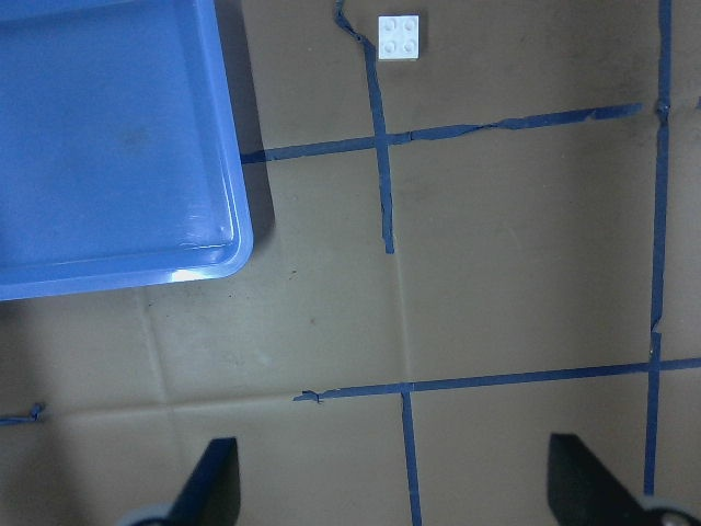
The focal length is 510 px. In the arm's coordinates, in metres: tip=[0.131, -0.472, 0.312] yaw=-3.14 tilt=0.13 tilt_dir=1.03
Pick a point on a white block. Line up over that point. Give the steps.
White block: at (398, 38)
Where the gripper would land: (389, 256)
Offset right in the picture ≈ 0.007 m
Offset up in the picture ≈ 0.183 m
Picture right, in the arm's axes = (cos(yaw), sin(yaw)) = (cos(-3.14), sin(-3.14)) = (-1.000, -0.002)
Picture up, in the arm's axes = (-sin(yaw), cos(yaw)) = (0.002, -1.000)
Move = offset right × picture right + offset up × picture up = 0.007 × (-1.000, -0.002) + 0.183 × (0.002, -1.000) = (-0.007, -0.183) m
Target = tip + move = (0.131, -0.472) + (-0.007, -0.183) = (0.124, -0.655) m
Distance to move = √((-0.007)² + (-0.183)²) = 0.183 m
Lined up to begin with (within 0.02 m)? 0.183 ≥ 0.02, so no
